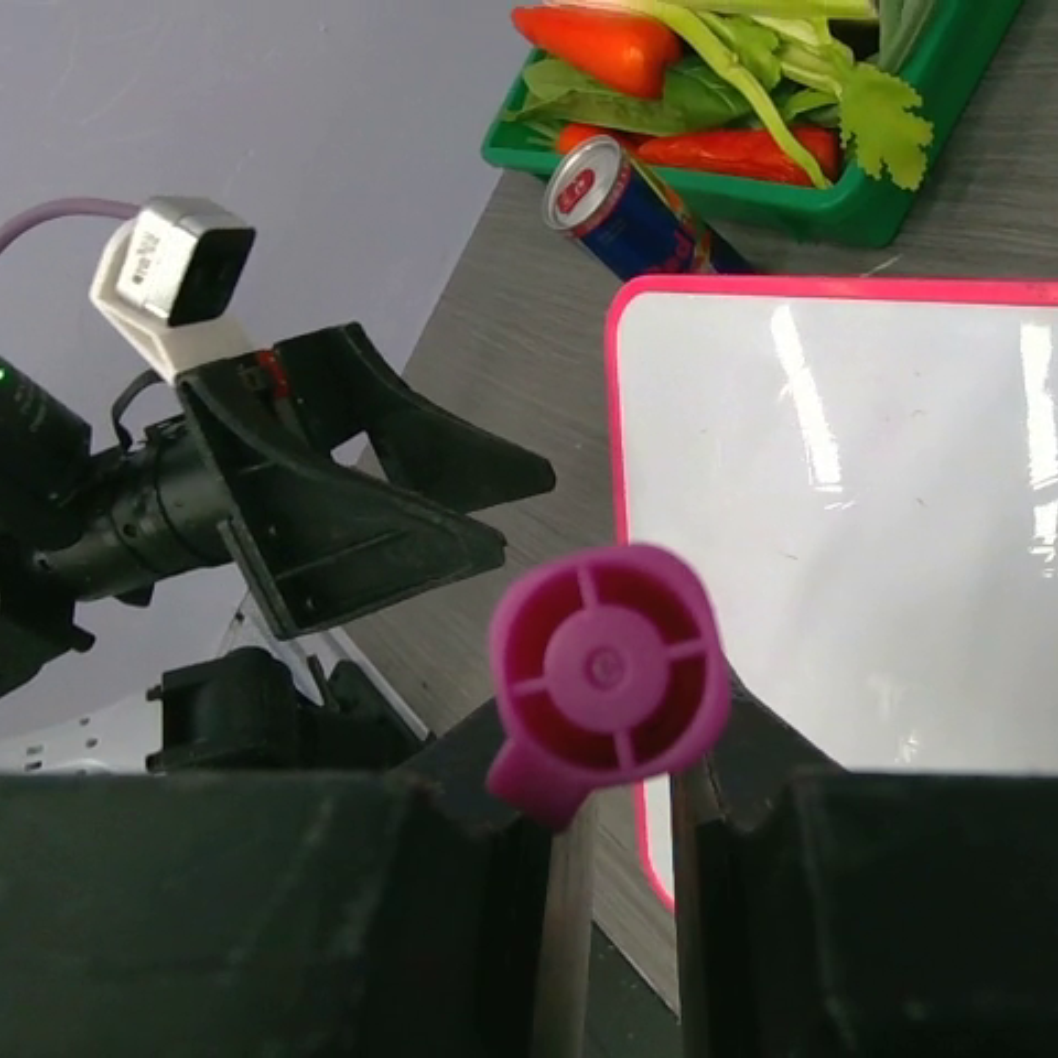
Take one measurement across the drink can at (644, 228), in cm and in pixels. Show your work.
True size ≈ 4.9 cm
Edge pixels: (607, 268), (675, 196)
Size in the image = sqrt((675 - 607)^2 + (268 - 196)^2) = 99 px
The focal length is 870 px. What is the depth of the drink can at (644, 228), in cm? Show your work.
Depth = focal length * true size / size in the image = 870 * 4.9 / 99 = 43.1 cm
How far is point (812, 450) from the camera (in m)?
0.264
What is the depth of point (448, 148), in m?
0.760
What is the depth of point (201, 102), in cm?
64.1
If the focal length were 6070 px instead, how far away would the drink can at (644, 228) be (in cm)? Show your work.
Depth = focal length * true size / size in the image = 6070 * 4.9 / 99 = 300.4 cm
